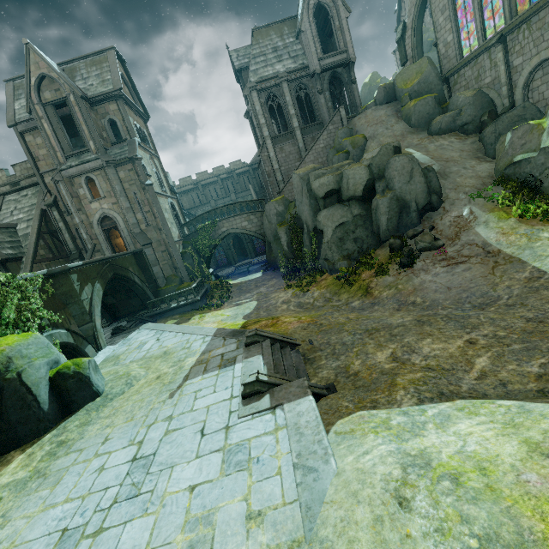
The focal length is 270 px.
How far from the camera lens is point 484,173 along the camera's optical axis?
16.0m

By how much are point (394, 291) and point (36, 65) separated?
3041 centimetres

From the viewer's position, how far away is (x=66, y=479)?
20.5 feet

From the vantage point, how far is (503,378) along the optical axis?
20.7 feet

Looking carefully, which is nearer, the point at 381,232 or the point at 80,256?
the point at 381,232

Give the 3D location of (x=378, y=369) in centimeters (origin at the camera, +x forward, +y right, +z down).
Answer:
(779, 296, 269)

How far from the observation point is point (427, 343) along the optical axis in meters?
8.38

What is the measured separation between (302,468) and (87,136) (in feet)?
90.5

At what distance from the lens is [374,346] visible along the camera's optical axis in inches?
356

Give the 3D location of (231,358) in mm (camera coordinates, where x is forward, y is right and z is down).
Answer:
(9461, -1493, 2912)

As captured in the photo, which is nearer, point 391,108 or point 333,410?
point 333,410

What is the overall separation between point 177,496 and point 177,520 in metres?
0.46

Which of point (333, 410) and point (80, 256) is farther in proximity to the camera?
point (80, 256)

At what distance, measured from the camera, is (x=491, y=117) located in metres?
19.1

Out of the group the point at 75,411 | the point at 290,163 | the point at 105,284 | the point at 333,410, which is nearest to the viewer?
the point at 333,410

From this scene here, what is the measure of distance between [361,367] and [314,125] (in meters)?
28.9

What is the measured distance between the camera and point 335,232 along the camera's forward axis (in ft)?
61.9

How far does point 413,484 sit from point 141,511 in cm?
459

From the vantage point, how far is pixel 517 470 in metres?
3.50

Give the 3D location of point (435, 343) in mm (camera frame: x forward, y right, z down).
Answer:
(8281, 4852, 2083)

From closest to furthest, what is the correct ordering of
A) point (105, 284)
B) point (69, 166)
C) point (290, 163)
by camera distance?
point (105, 284)
point (69, 166)
point (290, 163)

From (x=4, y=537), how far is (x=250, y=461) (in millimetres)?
4947

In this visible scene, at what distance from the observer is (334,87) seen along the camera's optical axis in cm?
3219
